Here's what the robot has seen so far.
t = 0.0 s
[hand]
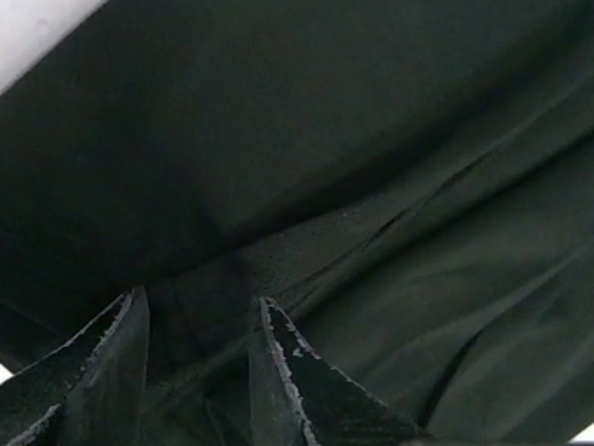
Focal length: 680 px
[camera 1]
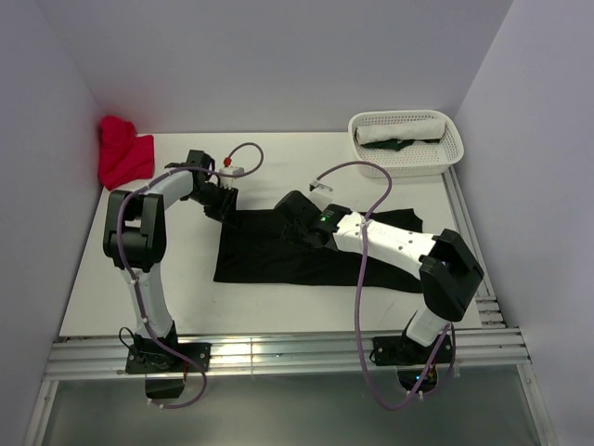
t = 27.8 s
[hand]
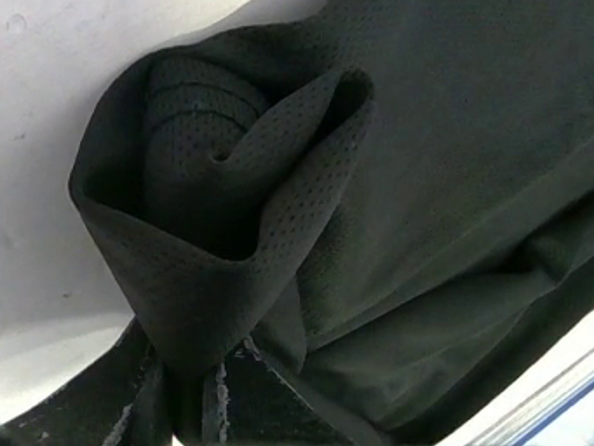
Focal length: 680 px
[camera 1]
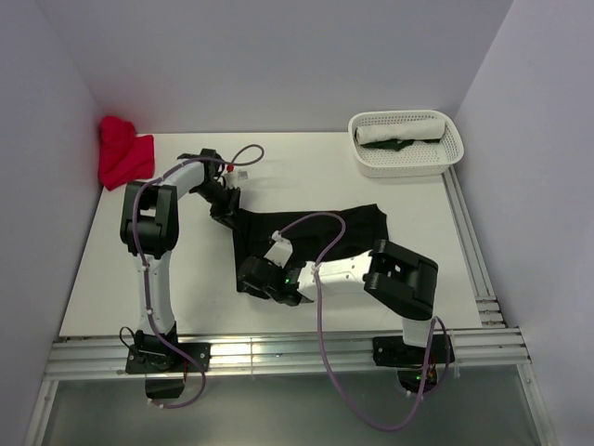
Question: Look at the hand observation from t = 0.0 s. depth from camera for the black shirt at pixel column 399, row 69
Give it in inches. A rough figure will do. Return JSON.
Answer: {"answer_in": 7}

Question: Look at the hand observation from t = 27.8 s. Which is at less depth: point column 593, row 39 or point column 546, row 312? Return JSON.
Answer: {"answer": "point column 593, row 39"}

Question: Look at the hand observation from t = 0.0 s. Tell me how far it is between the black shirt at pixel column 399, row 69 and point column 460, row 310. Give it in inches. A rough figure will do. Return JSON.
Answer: {"answer_in": 3}

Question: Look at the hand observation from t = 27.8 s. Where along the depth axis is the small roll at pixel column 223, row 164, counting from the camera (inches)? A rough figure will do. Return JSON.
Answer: {"answer_in": 4}

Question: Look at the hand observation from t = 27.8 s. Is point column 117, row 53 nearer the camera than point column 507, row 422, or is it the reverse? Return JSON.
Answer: {"answer": "point column 117, row 53"}

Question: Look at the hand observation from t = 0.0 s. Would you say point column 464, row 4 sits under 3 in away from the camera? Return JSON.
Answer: {"answer": false}

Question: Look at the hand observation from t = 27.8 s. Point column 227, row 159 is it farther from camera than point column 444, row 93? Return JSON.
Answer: {"answer": false}

